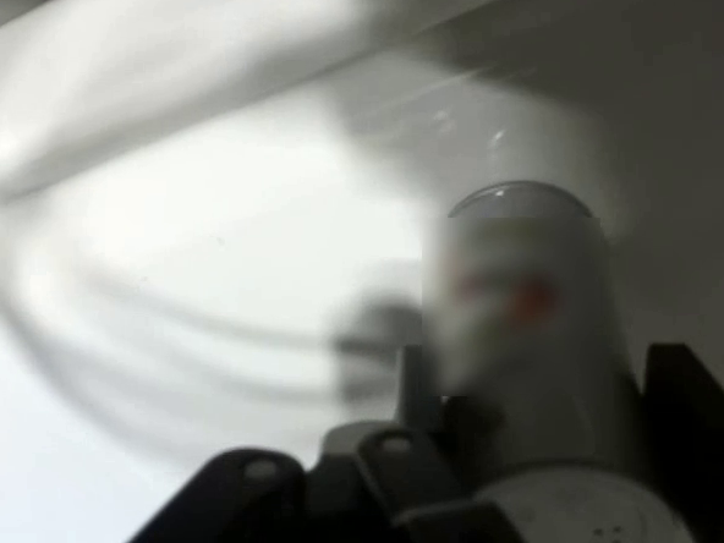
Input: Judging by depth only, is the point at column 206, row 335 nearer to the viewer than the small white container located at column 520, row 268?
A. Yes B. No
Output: B. No
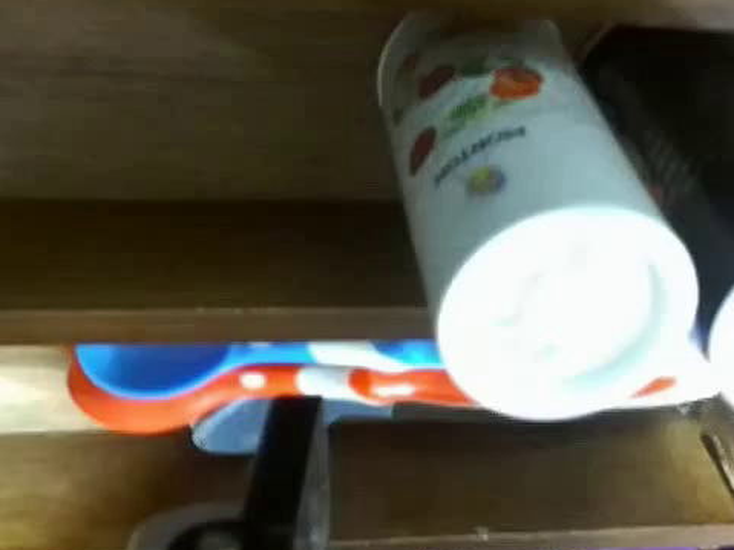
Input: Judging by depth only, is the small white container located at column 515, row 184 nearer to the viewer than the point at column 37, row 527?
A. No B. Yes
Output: B. Yes
